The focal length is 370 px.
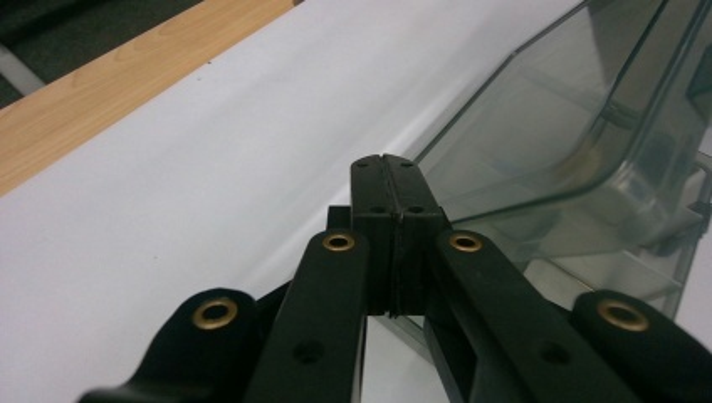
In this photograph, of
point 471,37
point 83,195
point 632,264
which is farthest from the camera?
point 471,37

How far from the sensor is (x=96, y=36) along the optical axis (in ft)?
4.15

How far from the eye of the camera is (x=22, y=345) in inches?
7.19

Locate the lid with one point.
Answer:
(570, 126)

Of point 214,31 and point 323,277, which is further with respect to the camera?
point 214,31

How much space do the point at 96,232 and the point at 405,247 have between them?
0.692 feet

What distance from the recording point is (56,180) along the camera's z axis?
0.763ft

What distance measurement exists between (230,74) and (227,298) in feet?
0.88

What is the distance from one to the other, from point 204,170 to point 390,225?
193mm

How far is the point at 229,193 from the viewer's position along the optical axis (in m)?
0.23

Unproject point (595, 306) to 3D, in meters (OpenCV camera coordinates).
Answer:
(0.041, 0.018, 0.062)

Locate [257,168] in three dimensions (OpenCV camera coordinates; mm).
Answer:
(-66, -22, 246)

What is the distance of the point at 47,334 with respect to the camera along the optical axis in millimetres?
185

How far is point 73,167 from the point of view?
0.783ft

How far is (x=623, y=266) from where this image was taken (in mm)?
189

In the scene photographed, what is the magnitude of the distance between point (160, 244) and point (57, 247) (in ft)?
0.19

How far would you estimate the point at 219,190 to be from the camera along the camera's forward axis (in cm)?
23.6

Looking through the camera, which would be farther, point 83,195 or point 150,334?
point 83,195
